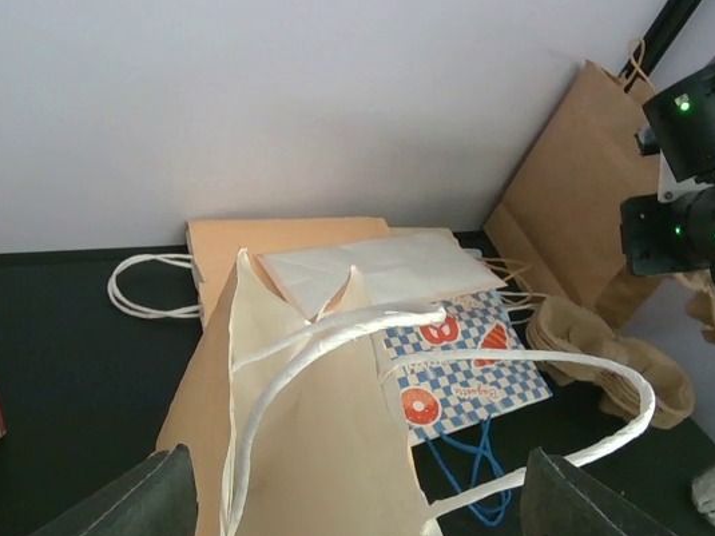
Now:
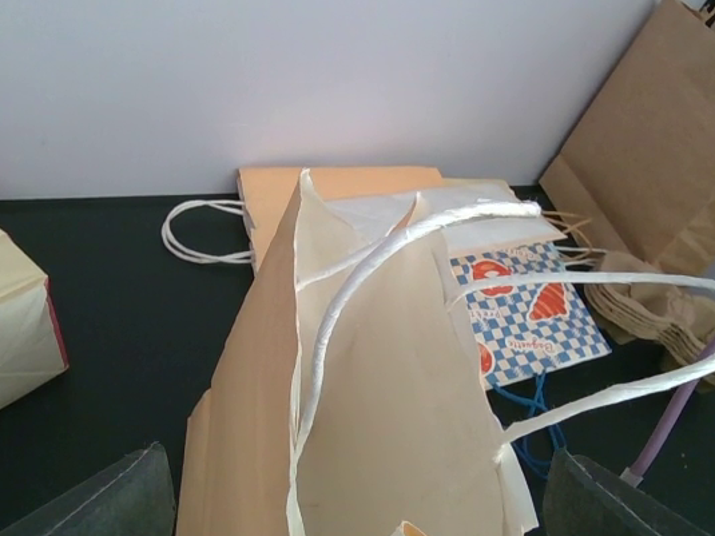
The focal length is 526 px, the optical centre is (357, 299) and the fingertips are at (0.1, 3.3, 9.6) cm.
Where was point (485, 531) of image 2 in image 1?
out of view
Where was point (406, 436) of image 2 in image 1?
[345, 505]
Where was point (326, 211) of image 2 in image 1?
[264, 289]
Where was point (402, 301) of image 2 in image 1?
[340, 370]
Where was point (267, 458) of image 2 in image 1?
out of view
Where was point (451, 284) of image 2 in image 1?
[383, 357]
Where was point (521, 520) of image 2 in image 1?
out of view
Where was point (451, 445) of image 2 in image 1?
[384, 518]
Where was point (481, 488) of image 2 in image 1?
out of view
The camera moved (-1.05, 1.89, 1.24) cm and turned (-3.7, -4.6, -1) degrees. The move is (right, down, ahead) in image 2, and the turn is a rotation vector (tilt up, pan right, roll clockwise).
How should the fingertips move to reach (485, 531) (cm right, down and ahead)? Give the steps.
Match in image 1: out of view, so can't triangulate
Depth by eye ≈ 18.4 cm
Right of the camera = (x - centre x) * depth / focal length = (485 - 357) * 18.4 / 526 = 4.5 cm
Down from the camera = (y - centre y) * depth / focal length = (531 - 299) * 18.4 / 526 = 8.1 cm
Offset = (right, down, depth) - fingertips = (4.5, 8.1, 18.4) - (0.1, 3.3, 9.6) = (4.4, 4.8, 8.8) cm
Between the fingers? no
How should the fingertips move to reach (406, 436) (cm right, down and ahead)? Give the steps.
Match in image 1: (345, 505)
Lens distortion: small
Without the rotation = (345, 505) rotated by (3.7, 4.6, 1) degrees = (384, 467)
Parallax in y = 467 - 436 = 31 px
Pixels from centre = 467 - 299 = 168 px
Depth = (focal length * move down - pixels from centre * move ahead) / parallax = (526 * 1.89 - 168 * 1.24) / 31 = (994.14 - 208.32) / 31 = 785.82 / 31 = 25.3 cm
Right of the camera = (x - centre x) * depth / focal length = (406 - 357) * 25.3 / 526 = 2.4 cm
Down from the camera = (y - centre y) * depth / focal length = (436 - 299) * 25.3 / 526 = 6.6 cm
Offset = (right, down, depth) - fingertips = (2.4, 6.6, 25.3) - (0.1, 3.3, 9.6) = (2.3, 3.3, 15.7) cm
Between the fingers? no
